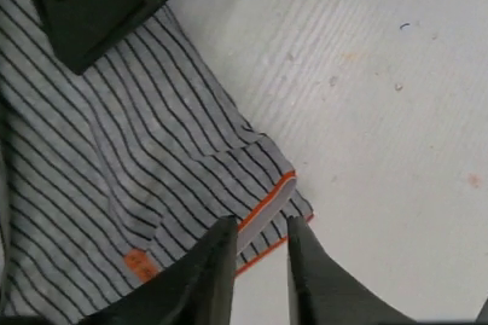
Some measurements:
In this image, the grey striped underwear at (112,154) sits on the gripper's left.
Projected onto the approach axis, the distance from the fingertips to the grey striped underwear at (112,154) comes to 5.7 centimetres.
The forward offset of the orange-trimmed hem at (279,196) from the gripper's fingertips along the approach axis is 5.3 centimetres.
